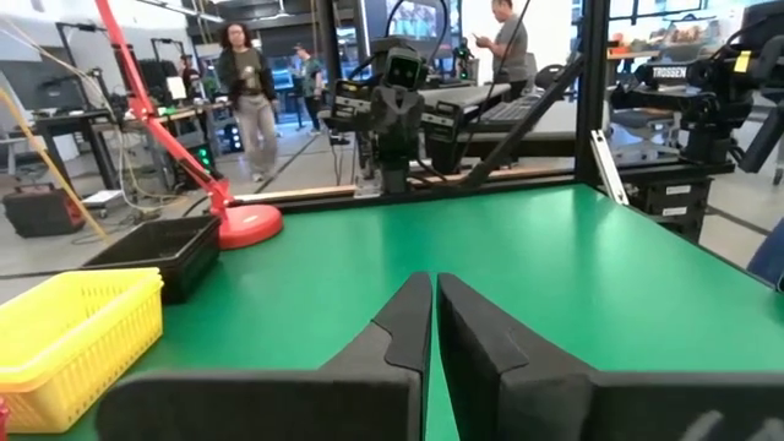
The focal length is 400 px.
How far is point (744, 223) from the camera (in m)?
2.526
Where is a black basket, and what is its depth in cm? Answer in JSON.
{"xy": [164, 237], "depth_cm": 57.3}
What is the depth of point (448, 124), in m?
0.586
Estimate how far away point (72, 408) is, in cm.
30.5
